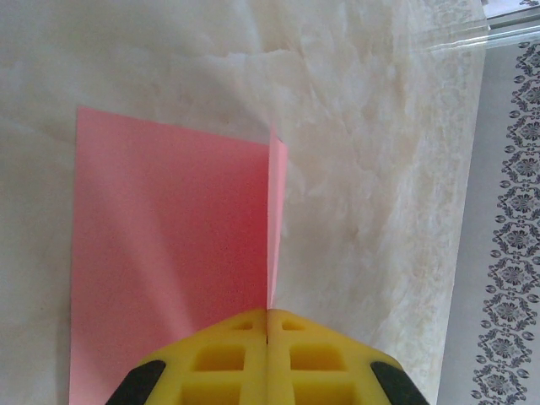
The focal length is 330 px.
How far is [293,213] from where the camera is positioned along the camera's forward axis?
0.18 m

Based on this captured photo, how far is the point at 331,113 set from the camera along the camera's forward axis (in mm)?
199

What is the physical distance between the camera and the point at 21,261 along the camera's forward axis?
0.09m

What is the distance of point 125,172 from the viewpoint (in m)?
0.11

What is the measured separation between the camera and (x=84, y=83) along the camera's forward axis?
3.78 inches

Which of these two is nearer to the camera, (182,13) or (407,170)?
(182,13)

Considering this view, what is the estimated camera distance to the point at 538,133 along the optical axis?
1.752ft

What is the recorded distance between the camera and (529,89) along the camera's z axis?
1.799 ft

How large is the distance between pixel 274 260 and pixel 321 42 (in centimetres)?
12.2

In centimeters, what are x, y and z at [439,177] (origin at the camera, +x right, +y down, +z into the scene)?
(20.9, -3.3, 39.4)

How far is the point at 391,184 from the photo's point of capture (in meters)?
0.28

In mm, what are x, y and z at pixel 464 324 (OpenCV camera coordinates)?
(347, 206, 570)

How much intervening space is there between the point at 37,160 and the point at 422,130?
33.1cm

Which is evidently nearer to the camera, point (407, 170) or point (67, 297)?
point (67, 297)

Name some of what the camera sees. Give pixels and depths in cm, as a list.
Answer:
- sheet [169, 254]: 12.2 cm

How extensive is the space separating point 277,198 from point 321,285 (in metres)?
0.08

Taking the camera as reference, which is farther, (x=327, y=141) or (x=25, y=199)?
(x=327, y=141)

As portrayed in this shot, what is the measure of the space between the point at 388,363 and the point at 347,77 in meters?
0.18
